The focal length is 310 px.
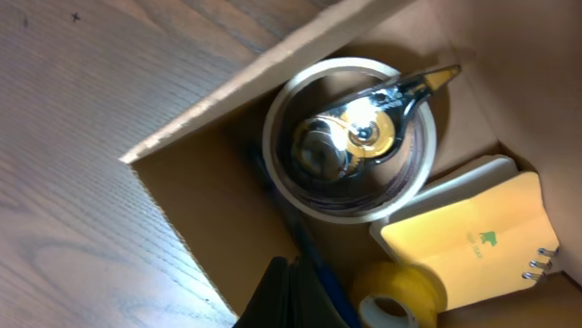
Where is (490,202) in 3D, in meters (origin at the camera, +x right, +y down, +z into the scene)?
(0.109, 0.021, 0.170)

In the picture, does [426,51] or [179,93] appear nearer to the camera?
[426,51]

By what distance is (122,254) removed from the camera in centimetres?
24.9

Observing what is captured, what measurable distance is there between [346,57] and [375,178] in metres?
0.07

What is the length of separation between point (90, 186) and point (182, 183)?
15.0 cm

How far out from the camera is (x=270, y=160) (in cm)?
18.1

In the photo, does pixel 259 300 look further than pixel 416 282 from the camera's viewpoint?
No

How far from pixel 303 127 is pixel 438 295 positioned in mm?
136

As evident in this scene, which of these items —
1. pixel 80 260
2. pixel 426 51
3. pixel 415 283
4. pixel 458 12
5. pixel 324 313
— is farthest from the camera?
pixel 80 260

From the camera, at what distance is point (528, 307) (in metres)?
0.19

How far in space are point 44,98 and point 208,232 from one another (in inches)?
7.21

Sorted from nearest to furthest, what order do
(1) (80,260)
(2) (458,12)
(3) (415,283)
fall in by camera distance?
(2) (458,12)
(3) (415,283)
(1) (80,260)

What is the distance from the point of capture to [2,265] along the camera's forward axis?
27.9 centimetres

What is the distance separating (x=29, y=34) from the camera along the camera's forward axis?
20.6 centimetres

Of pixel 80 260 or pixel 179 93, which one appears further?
pixel 80 260

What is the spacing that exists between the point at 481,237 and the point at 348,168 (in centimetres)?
8.8

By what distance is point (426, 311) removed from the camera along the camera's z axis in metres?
0.18

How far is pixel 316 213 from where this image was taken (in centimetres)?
18.0

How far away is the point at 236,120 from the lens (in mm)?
195

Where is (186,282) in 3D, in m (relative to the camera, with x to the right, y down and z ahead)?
(-0.083, 0.094, 0.246)

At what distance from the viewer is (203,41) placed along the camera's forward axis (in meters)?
0.19

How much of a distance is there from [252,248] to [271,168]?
49mm

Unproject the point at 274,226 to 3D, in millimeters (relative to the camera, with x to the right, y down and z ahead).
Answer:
(-10, 38, 191)
